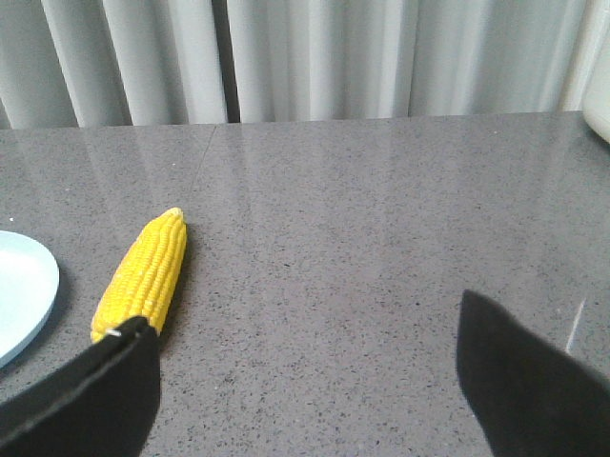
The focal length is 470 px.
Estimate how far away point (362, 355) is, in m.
0.357
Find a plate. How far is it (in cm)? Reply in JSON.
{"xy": [29, 267], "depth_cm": 44.1}
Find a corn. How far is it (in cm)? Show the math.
Position in the image: (143, 285)
Opposite edges: (118, 268), (174, 289)
Apparent span = sqrt((174 - 118)^2 + (289 - 268)^2) = 60 px
Physical span: about 4.8 cm
Depth = focal length * physical span / apparent span = 470 * 4.8 / 60 = 37.6 cm
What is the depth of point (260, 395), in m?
0.330
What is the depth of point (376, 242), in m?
0.475
